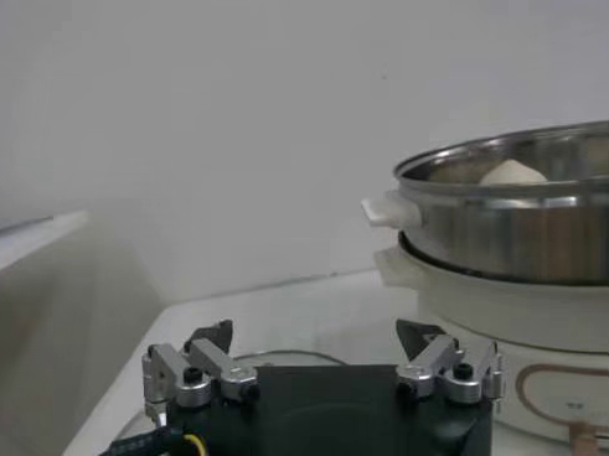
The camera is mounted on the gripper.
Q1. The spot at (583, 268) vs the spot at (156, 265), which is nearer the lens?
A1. the spot at (583, 268)

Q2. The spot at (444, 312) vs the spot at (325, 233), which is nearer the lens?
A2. the spot at (444, 312)

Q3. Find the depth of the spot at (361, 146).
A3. 27.0 inches

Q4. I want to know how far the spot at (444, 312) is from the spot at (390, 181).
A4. 14.8 inches

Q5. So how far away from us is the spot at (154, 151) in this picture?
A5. 26.9 inches

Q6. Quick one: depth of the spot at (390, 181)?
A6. 27.7 inches

